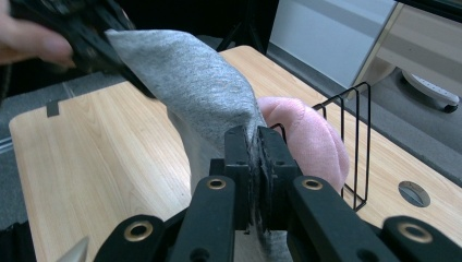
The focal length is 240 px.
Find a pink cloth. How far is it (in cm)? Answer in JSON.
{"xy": [304, 135], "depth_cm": 22.4}
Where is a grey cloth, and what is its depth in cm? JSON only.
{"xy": [191, 82], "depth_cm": 11.4}
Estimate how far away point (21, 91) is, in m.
1.29
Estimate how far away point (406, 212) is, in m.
0.37
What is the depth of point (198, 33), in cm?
173.4
